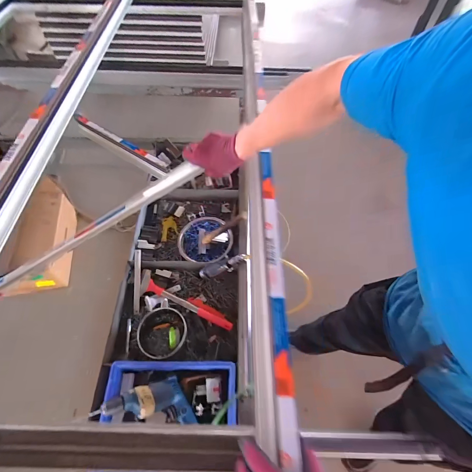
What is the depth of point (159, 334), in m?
0.795
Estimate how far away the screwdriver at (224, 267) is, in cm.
88.2
